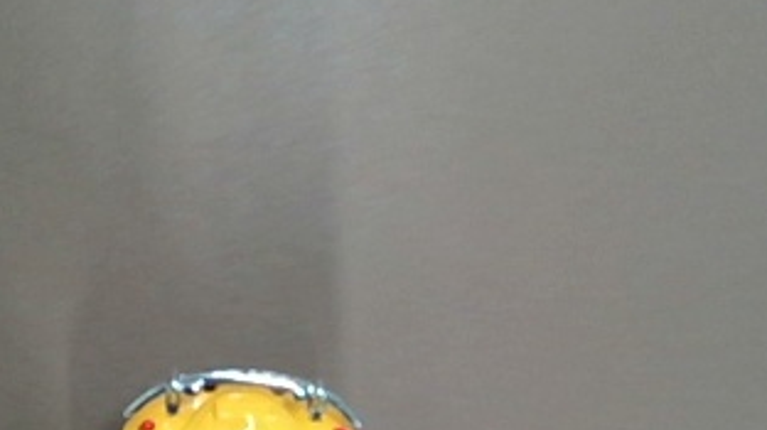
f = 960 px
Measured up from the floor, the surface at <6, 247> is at 0.0 cm.
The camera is 18.5 cm above the floor.
